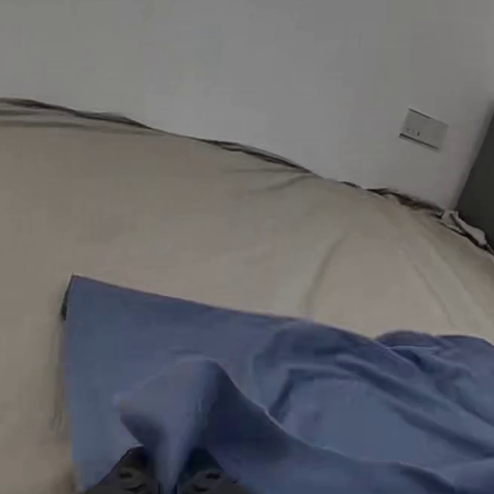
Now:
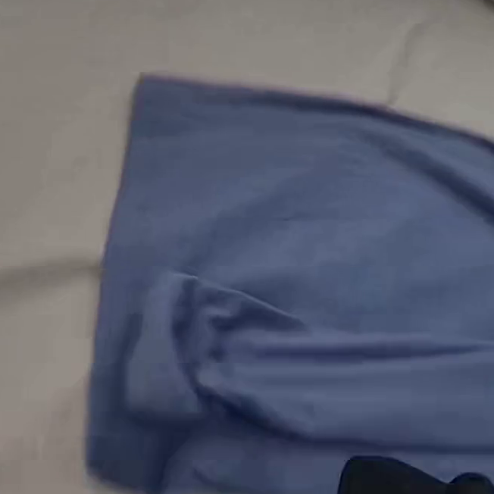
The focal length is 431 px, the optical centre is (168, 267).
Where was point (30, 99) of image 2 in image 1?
out of view
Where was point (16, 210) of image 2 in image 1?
out of view
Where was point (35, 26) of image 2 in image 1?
out of view
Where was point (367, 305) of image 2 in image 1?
out of view
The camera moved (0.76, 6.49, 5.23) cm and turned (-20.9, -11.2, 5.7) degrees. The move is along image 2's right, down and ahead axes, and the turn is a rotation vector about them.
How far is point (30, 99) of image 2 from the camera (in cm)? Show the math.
Same point in image 1: out of view, so can't triangulate
Estimated depth ~ 36.4 cm
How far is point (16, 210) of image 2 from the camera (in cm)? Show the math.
Same point in image 1: out of view, so can't triangulate
Estimated depth ~ 27.4 cm
